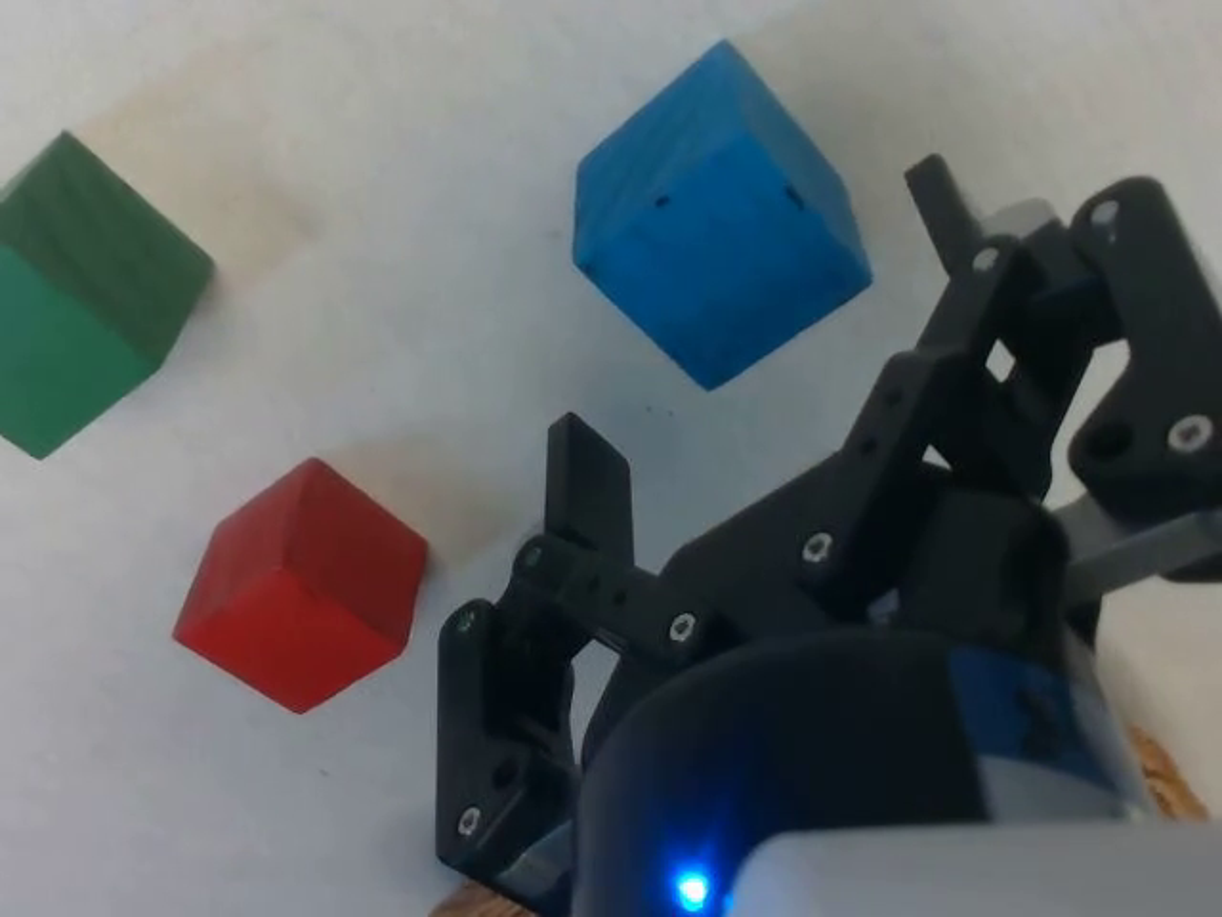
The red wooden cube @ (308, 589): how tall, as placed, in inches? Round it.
2 in
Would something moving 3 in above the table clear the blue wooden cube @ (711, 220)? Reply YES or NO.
YES
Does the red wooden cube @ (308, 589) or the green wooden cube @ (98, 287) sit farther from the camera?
the red wooden cube
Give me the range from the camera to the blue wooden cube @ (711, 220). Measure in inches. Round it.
10 in
